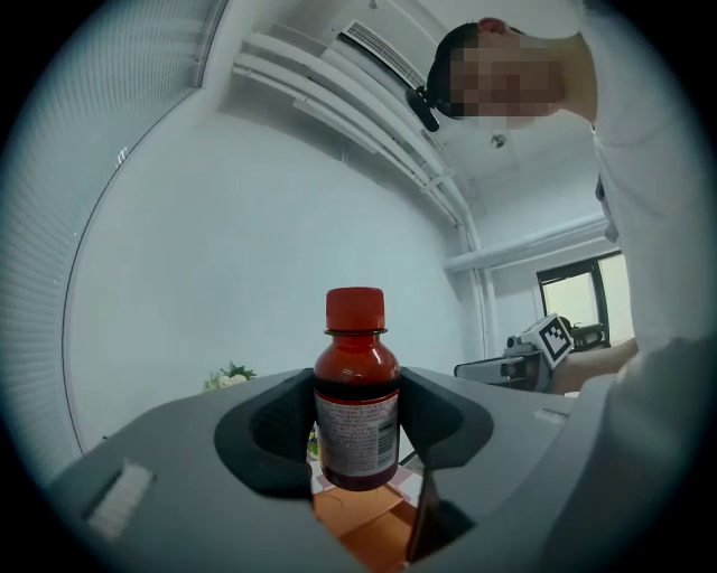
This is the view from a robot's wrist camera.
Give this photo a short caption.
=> Red-capped bottle held in a gripper
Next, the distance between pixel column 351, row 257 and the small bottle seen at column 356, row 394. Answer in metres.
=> ~1.1 m
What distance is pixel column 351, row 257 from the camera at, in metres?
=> ~1.1 m
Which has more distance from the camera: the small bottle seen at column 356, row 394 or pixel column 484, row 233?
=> pixel column 484, row 233
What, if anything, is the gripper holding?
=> The gripper is holding a small reddish-brown bottle with a red cap and a printed label.
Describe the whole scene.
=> A fisheye view shows a bottle with a red cap held between two dark gripper jaws in a white-walled room with pipes along the ceiling. A person in a white top, with their face blurred and a dark device on their head, leans in from the right. Blinds are on the left, a window is on the right, and some flowers are visible behind the gripper.
